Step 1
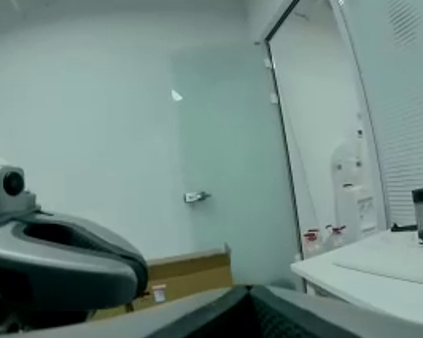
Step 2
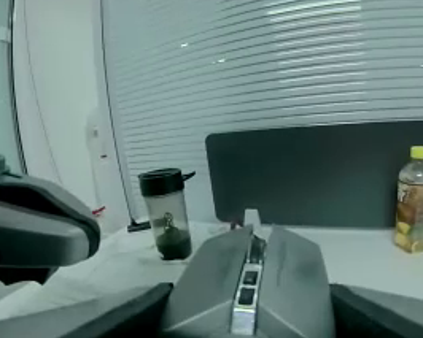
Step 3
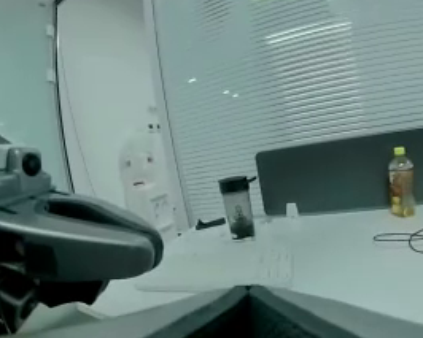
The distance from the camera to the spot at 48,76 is 4.9 feet.
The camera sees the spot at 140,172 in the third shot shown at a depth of 7.4 feet.
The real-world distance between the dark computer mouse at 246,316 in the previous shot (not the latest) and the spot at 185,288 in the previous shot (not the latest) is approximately 0.1 feet.
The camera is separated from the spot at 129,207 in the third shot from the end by 6.4 feet.
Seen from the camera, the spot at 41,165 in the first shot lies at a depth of 6.2 feet.
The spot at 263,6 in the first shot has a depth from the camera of 6.5 feet.
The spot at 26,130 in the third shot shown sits 4.5 feet from the camera.
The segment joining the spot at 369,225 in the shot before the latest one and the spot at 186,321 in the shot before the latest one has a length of 1.8 feet.
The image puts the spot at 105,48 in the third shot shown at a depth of 7.3 feet.
